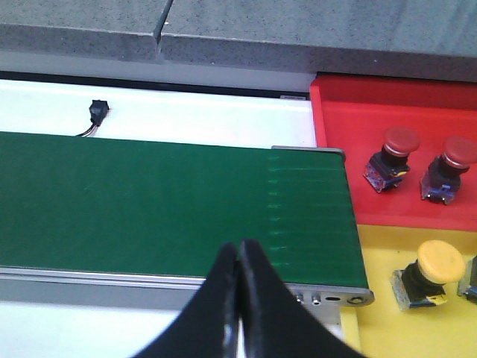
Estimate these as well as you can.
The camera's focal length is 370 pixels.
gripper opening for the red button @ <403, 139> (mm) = 36
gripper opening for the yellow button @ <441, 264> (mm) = 36
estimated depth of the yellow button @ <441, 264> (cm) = 30.0
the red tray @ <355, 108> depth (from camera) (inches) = 21.3
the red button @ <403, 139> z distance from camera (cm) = 39.3
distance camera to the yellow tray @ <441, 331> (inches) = 13.3
